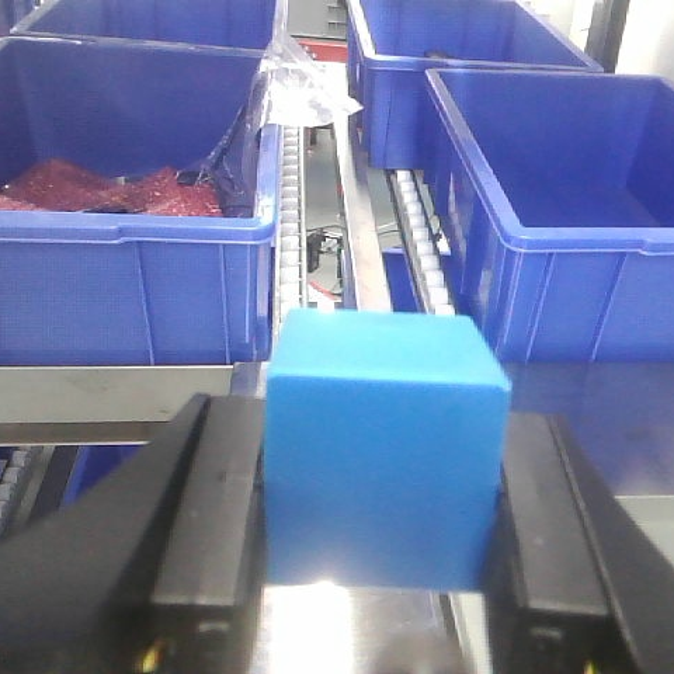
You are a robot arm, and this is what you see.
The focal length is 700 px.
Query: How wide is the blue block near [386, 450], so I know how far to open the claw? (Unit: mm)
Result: 33 millimetres
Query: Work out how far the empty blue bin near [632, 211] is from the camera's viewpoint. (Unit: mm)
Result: Depth: 990 millimetres.
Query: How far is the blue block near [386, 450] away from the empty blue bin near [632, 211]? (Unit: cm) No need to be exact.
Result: Estimated: 98 centimetres.
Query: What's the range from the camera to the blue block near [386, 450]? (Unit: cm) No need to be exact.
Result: 10 centimetres from the camera.
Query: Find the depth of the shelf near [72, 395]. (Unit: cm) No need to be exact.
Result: Around 63 centimetres.
